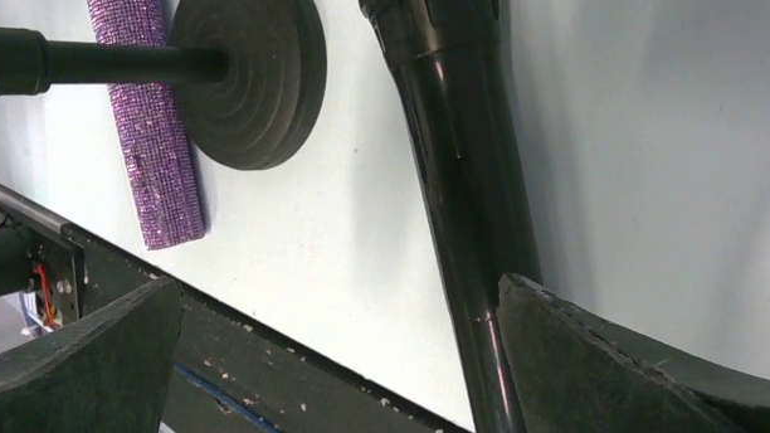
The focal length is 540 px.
Input: You're trying to reach the black microphone at (458, 134). Move left or right?
A. right
B. left
Output: A
Input: Need depth of the black microphone at (458, 134) from the camera.
A. 18 centimeters
B. 28 centimeters
C. 7 centimeters
D. 11 centimeters
Output: A
